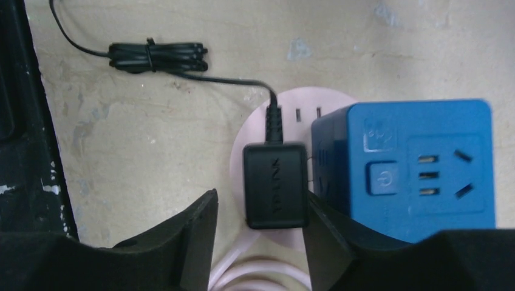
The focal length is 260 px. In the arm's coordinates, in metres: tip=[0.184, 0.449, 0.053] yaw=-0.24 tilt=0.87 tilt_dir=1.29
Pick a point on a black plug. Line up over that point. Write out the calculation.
Black plug: at (274, 160)
Where the gripper would land: (259, 195)
Error right in the image ~ 0.006 m
Error up in the image ~ 0.019 m
Image right, in the arm's axes = (cos(yaw), sin(yaw)) = (cos(-0.24), sin(-0.24)) = (0.971, -0.238)
Image up, in the arm's axes = (-sin(yaw), cos(yaw)) = (0.238, 0.971)
Move = error right * image right + error up * image up = 0.006 * (0.971, -0.238) + 0.019 * (0.238, 0.971) = (0.010, 0.017) m
Goal = tip + move = (0.184, 0.449) + (0.010, 0.017) = (0.194, 0.466) m
Distance to move = sqrt(0.010**2 + 0.017**2) = 0.01972 m
Lined up before moving (within 0.02 m)? 0.01972 < 0.02, so yes
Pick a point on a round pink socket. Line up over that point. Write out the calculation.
Round pink socket: at (306, 102)
Where the gripper would land: (259, 195)
Error right in the image ~ 0.035 m
Error up in the image ~ 0.061 m
Image right, in the arm's axes = (cos(yaw), sin(yaw)) = (cos(-0.24), sin(-0.24)) = (0.971, -0.238)
Image up, in the arm's axes = (-sin(yaw), cos(yaw)) = (0.238, 0.971)
Move = error right * image right + error up * image up = 0.035 * (0.971, -0.238) + 0.061 * (0.238, 0.971) = (0.049, 0.051) m
Goal = tip + move = (0.184, 0.449) + (0.049, 0.051) = (0.233, 0.500) m
Distance to move = sqrt(0.049**2 + 0.051**2) = 0.071 m
Lined up before moving (within 0.02 m)? 0.071 >= 0.02, so no
